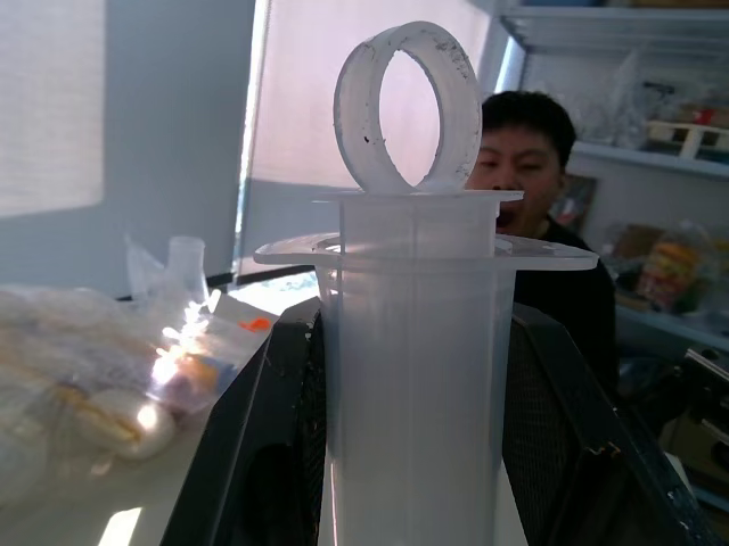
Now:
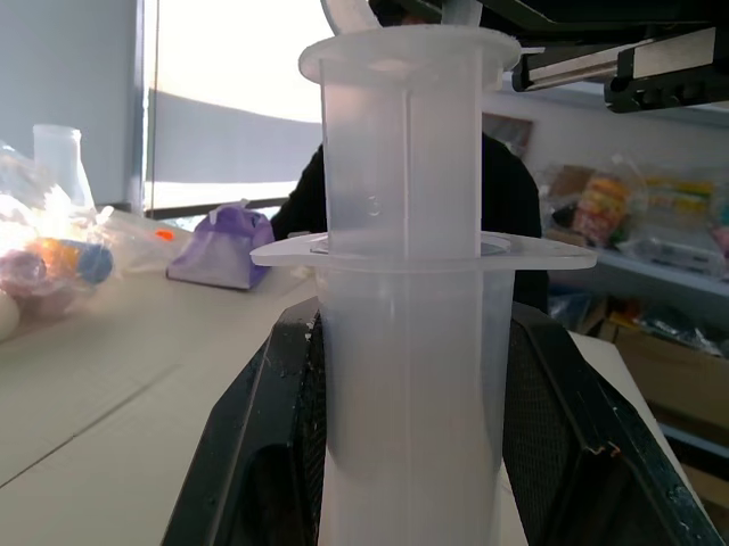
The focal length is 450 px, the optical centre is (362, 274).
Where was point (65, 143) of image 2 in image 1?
[193, 255]
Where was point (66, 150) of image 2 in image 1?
[193, 261]
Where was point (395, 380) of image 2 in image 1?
moved
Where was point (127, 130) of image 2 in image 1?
[222, 207]
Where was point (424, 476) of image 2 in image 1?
moved
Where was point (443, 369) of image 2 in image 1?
moved
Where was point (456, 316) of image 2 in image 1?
moved
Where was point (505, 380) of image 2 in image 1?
on the gripper
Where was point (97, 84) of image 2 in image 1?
[202, 172]
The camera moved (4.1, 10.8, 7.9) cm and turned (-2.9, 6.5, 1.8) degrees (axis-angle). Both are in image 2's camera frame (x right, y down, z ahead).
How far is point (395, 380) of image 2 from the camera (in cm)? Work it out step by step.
In image 1: it moved, so can't triangulate
Estimated depth ≈ 7.7 cm
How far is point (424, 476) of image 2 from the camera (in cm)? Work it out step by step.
In image 1: it moved, so can't triangulate
Estimated depth ≈ 8.1 cm
